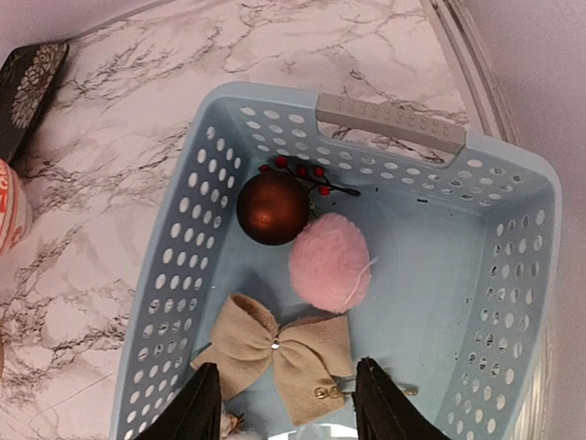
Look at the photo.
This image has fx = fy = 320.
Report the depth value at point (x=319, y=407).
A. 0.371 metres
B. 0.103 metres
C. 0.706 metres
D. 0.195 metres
D

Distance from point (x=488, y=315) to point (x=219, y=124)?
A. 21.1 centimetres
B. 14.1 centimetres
A

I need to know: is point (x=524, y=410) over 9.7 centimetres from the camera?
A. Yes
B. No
A

